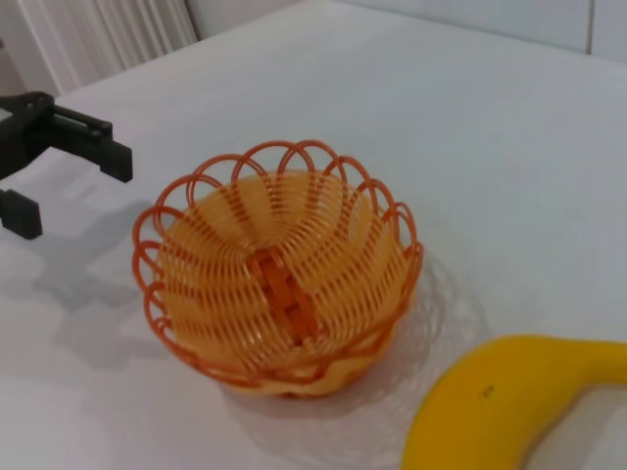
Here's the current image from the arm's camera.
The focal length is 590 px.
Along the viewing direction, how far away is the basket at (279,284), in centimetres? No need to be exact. 29 cm.
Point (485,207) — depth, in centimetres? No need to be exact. 32 cm.
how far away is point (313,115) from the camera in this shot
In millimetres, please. 461 mm.
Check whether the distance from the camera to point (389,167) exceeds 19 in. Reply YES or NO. NO.
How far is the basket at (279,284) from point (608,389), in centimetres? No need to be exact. 15 cm.
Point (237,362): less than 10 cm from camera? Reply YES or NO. NO.
